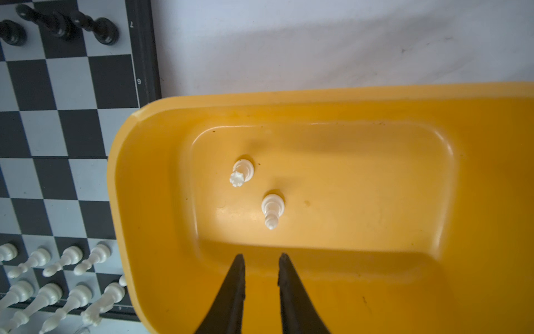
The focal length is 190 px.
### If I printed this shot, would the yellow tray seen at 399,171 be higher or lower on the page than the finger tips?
Higher.

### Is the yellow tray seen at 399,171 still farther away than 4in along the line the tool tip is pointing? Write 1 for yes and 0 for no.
0

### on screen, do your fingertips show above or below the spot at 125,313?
Above.

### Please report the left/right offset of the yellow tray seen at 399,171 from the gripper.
112mm right.

